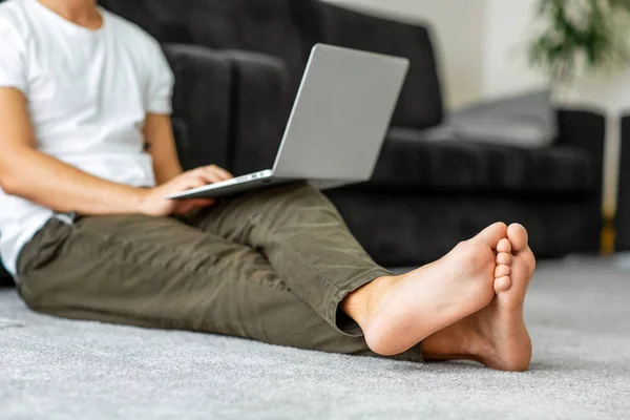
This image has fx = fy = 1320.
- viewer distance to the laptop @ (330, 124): 1.9 m
